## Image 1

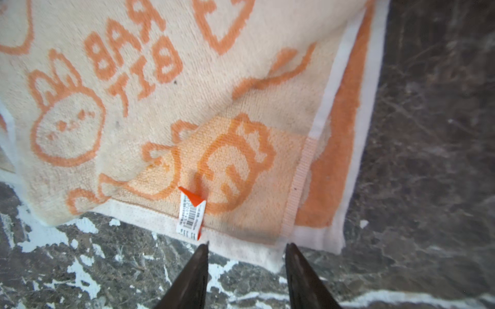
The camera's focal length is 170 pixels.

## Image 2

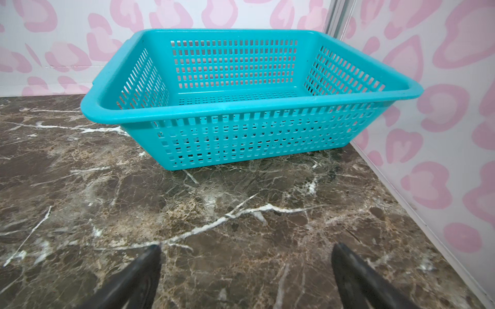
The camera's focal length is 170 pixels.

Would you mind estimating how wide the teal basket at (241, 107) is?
30.6 cm
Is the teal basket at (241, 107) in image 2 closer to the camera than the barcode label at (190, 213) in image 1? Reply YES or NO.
NO
